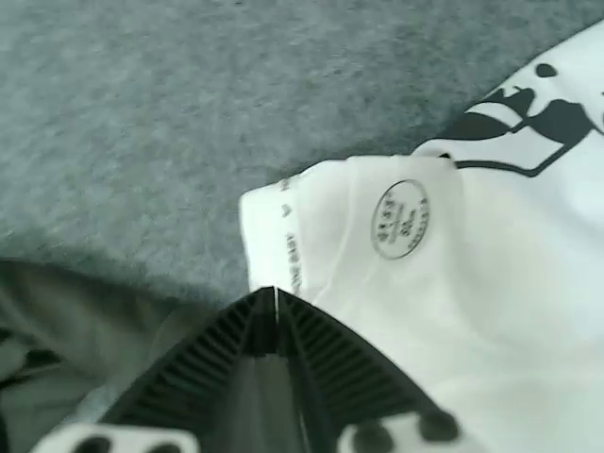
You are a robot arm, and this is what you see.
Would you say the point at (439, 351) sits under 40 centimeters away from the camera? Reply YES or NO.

YES

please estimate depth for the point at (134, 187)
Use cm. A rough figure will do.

Roughly 25 centimeters

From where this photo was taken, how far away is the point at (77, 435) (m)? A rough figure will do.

Roughly 0.07 meters

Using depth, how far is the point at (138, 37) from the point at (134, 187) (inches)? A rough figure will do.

Roughly 4 inches

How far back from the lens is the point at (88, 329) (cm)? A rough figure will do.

Roughly 20 centimeters

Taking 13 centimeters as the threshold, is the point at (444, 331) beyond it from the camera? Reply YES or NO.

YES

